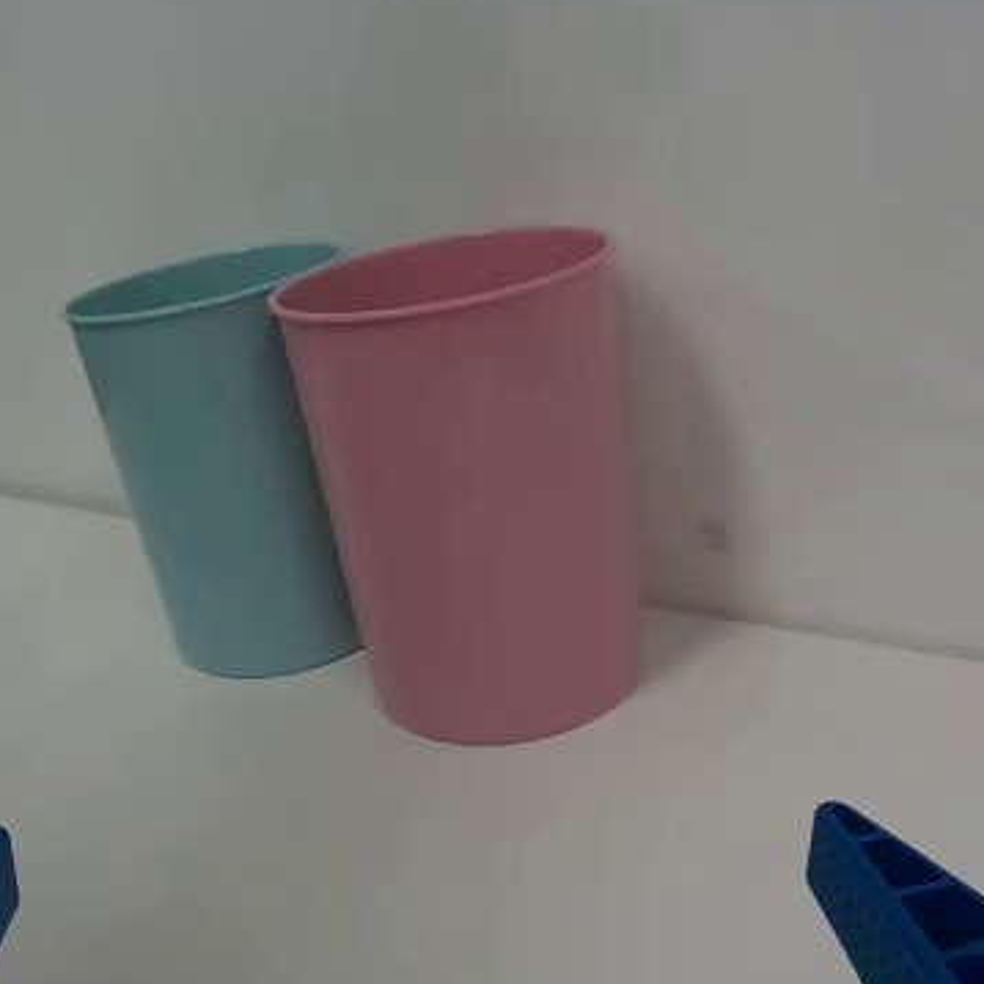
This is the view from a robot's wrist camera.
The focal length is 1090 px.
Side to side, the width of the pink bin located at (465, 438) is about six inches.
The distance from the camera to the light blue bin located at (196, 397) is twenty-two inches.
Seen from the camera, the pink bin located at (465, 438) lies at a depth of eighteen inches.
Measured end to end, the pink bin located at (465, 438) is approximately ten inches.
